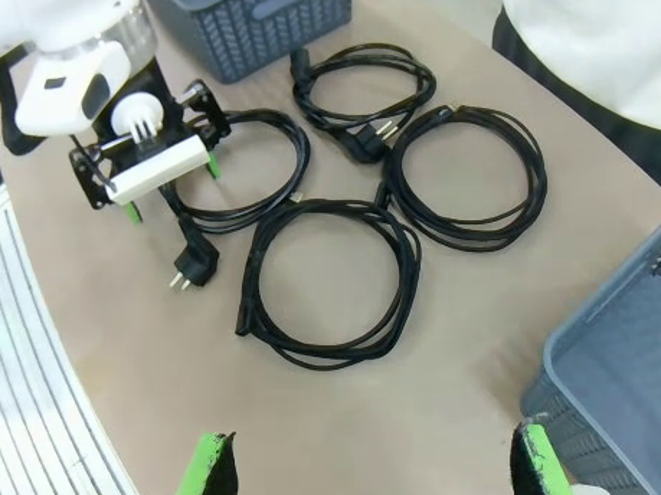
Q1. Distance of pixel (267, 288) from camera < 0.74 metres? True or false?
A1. true

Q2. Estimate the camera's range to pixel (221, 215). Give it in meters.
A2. 0.515

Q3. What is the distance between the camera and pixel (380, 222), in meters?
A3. 0.496

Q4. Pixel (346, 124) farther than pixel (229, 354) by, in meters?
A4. 0.083

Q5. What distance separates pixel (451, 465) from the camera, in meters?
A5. 0.384

